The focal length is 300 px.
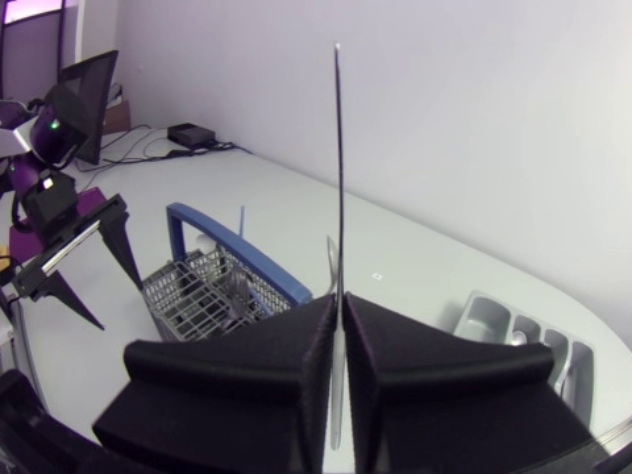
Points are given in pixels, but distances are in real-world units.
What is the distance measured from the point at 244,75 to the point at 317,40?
35.8 cm

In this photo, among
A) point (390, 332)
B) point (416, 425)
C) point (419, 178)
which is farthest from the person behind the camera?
point (419, 178)

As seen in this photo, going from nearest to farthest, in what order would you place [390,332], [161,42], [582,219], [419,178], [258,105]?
[390,332] < [582,219] < [419,178] < [258,105] < [161,42]

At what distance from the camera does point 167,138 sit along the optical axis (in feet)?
3.86

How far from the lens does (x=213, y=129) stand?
3.927 feet

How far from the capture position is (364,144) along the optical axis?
30.98 inches

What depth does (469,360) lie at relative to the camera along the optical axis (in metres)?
0.04

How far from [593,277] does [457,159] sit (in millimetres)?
474

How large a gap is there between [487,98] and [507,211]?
272 mm

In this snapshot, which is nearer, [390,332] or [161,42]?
[390,332]

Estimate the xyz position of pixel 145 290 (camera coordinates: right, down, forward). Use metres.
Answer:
(-0.213, 0.068, 0.325)

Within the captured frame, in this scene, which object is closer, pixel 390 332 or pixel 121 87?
pixel 390 332

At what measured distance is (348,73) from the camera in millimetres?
721

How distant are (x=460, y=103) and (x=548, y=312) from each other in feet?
1.70

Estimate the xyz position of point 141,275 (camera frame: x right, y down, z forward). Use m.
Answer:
(-0.335, 0.077, 0.502)

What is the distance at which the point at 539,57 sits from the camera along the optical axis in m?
0.41

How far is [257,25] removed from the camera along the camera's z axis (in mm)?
831

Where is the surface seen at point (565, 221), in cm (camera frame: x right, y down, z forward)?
(57.1, -2.7, 51.3)

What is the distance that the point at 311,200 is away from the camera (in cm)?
80.7

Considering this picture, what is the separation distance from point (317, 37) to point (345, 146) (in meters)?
0.34

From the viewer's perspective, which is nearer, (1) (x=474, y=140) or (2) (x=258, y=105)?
(1) (x=474, y=140)

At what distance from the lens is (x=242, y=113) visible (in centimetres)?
104.2

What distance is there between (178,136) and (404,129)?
3.000ft
